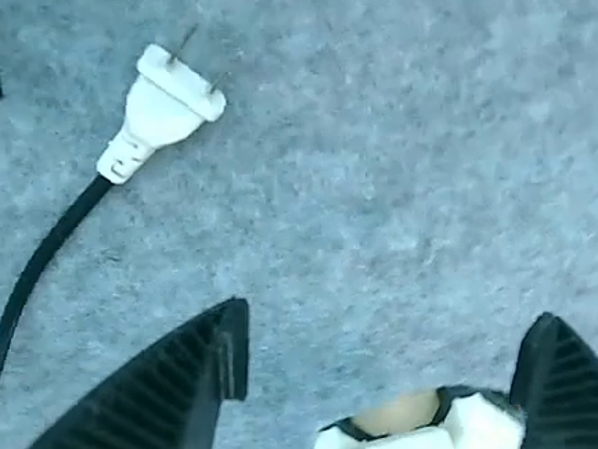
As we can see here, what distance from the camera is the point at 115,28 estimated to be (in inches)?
6.22

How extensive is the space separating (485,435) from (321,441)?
0.199 ft

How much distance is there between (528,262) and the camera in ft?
0.670

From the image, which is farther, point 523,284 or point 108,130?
point 523,284

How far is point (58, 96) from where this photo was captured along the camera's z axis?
0.167 meters

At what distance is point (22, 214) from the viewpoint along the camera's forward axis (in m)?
0.184

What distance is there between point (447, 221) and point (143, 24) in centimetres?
10.6

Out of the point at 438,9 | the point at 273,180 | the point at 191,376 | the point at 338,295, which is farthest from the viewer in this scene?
the point at 338,295

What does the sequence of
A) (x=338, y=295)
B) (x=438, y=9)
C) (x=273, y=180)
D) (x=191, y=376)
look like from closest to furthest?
1. (x=191, y=376)
2. (x=438, y=9)
3. (x=273, y=180)
4. (x=338, y=295)

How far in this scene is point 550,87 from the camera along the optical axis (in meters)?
0.172

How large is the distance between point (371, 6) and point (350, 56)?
1.4cm

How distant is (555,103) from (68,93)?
0.134 m

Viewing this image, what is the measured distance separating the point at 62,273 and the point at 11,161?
4.0 centimetres

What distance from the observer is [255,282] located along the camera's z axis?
20.2cm

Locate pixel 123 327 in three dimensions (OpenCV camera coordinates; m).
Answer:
(-0.059, 0.034, 0.210)

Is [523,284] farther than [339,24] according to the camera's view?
Yes

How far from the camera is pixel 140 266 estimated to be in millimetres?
197

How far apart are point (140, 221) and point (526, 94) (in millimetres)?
117

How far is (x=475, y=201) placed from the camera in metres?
0.191

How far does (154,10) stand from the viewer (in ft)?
0.513

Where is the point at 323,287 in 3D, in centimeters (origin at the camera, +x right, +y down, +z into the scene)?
(0.8, 2.1, 20.5)

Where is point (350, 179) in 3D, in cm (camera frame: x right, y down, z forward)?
(1.5, -1.3, 18.4)

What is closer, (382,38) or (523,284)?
(382,38)
